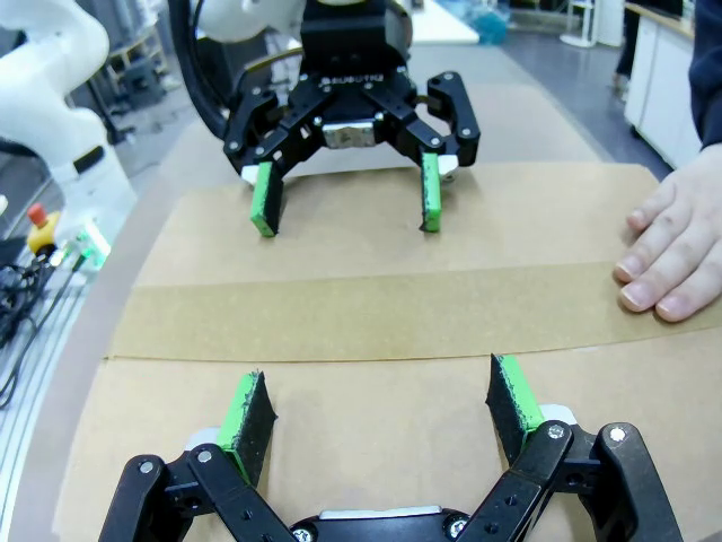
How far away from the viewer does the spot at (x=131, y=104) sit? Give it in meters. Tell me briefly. About 3.32m.
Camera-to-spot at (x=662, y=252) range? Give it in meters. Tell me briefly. Roughly 0.17m.
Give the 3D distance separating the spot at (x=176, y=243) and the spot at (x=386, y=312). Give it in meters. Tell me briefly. 0.14m or so.
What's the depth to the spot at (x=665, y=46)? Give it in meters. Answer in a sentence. The camera is 1.58m from the spot at (x=665, y=46).
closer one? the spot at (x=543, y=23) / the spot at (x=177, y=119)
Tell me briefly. The spot at (x=177, y=119).
